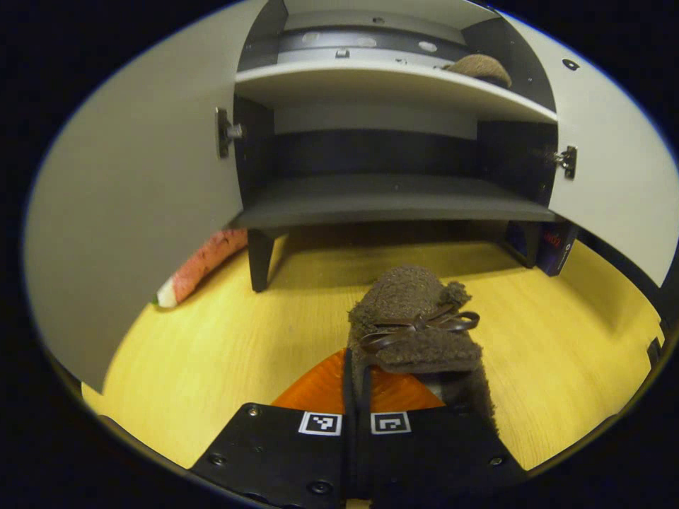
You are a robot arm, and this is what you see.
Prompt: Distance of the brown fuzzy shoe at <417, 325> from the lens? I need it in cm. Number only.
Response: 12.2

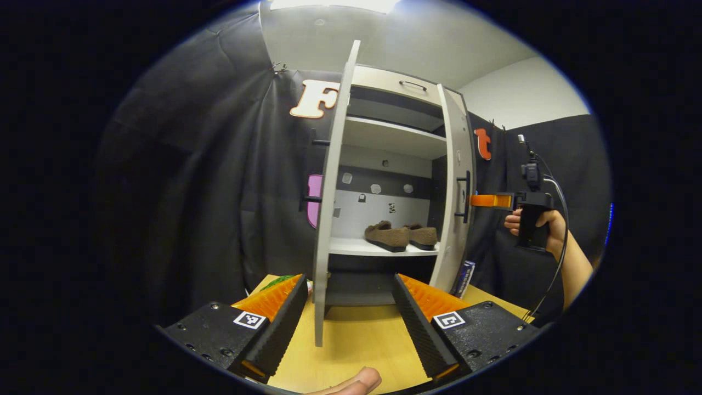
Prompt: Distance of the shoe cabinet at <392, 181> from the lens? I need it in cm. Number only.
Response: 77.4

